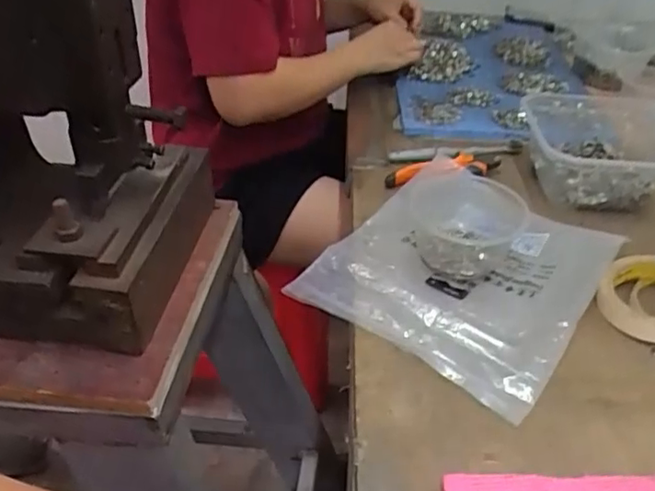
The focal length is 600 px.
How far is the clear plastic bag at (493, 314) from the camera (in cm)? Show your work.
Edge pixels: (329, 246), (553, 372)
True size ≈ 25.1 cm
Size in pixels = √((553 - 329)² + (372 - 246)²) = 257 px
Depth = focal length · true size / size in pixels = 600 · 25.1 / 257 = 58.6 cm
